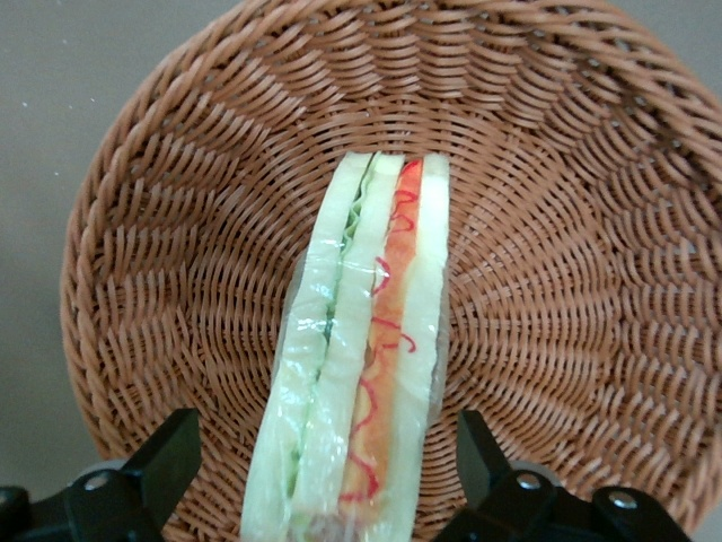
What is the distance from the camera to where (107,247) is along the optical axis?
18.5 centimetres

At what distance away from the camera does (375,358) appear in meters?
0.135

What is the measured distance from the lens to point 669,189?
0.566 ft

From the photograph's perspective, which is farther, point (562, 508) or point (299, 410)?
point (299, 410)

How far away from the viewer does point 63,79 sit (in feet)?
0.722

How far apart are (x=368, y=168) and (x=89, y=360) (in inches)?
5.76

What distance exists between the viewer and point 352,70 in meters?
0.187

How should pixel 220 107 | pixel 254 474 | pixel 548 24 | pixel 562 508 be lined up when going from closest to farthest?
1. pixel 562 508
2. pixel 254 474
3. pixel 548 24
4. pixel 220 107

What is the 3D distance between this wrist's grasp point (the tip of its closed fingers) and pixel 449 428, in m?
0.092

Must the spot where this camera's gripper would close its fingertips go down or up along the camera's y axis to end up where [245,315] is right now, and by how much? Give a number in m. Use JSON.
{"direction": "up", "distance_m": 0.033}

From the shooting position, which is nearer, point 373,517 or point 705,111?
point 373,517

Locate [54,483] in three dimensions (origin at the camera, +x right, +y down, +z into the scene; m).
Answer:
(-0.190, 0.127, 0.268)

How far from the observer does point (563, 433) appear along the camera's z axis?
0.226m

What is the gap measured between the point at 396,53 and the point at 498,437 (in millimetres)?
193

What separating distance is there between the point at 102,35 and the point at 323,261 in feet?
0.566

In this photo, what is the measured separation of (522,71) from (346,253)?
102 mm

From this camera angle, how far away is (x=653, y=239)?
0.190 metres

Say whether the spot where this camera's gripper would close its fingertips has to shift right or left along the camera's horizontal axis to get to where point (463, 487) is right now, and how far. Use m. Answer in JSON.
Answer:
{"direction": "right", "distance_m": 0.043}

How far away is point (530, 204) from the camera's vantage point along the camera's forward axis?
0.204 meters

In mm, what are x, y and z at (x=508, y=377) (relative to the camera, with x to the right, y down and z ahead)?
(73, 51, 221)

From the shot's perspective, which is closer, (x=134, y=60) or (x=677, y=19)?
(x=677, y=19)

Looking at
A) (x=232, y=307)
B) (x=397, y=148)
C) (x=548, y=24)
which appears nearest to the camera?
(x=548, y=24)

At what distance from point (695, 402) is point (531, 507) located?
0.136 m

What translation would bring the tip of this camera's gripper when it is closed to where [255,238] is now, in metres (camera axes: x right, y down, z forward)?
(-0.041, -0.071, 0.053)

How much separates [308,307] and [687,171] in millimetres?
148

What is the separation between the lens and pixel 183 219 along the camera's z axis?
20.9 centimetres

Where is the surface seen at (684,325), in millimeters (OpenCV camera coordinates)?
(138, 21, 188)
